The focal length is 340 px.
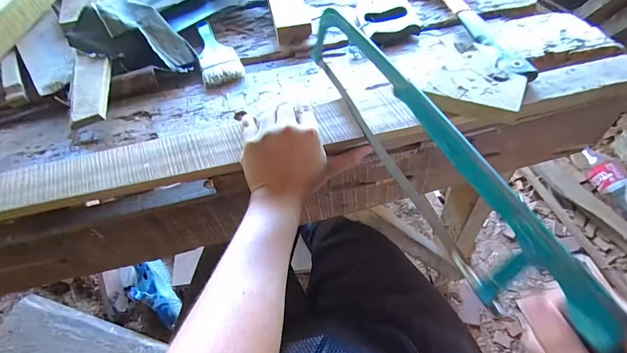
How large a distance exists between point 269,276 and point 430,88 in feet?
0.93

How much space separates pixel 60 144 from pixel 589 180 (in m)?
1.45

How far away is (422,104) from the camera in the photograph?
0.30 meters

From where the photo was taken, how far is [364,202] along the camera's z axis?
507mm

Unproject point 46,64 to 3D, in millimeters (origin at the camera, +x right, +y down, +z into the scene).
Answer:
(-395, -166, 497)

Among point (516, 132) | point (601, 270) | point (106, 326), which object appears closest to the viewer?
point (516, 132)

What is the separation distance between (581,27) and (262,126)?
52.8 cm

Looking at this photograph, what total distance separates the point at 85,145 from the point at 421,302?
476 millimetres

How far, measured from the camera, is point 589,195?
1114mm

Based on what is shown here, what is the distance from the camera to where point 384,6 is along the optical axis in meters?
0.59

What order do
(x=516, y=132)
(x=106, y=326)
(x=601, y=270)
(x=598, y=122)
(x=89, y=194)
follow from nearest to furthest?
(x=89, y=194), (x=516, y=132), (x=598, y=122), (x=106, y=326), (x=601, y=270)

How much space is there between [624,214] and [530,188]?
0.27 meters

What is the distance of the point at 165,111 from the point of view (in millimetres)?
476

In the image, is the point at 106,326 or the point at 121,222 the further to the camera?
the point at 106,326

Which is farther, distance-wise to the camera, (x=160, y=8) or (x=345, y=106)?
(x=160, y=8)

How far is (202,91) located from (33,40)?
0.31 m

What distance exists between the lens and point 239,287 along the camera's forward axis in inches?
10.82

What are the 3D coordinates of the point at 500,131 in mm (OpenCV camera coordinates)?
(249, -60, 466)

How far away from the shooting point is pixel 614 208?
1133 millimetres

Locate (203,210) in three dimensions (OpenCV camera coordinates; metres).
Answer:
(-0.140, 0.043, 0.430)

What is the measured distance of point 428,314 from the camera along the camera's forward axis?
409 millimetres

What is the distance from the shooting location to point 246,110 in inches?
18.51

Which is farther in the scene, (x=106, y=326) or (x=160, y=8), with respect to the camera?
(x=106, y=326)
